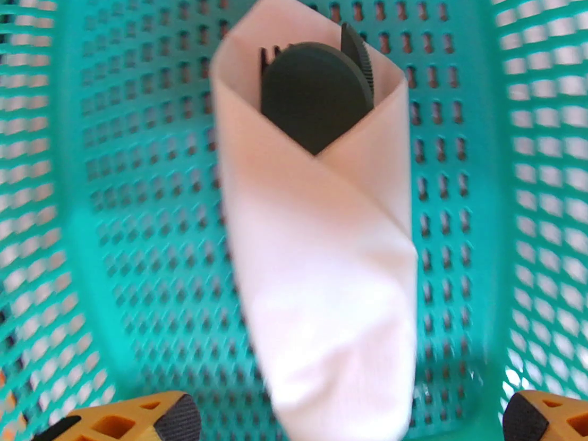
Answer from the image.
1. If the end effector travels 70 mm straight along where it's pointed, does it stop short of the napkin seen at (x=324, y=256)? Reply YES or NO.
NO
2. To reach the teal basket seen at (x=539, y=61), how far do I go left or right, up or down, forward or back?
right 84 mm, up 93 mm, forward 61 mm
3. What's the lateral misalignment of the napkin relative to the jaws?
right 2 mm
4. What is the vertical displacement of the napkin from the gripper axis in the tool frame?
up 25 mm
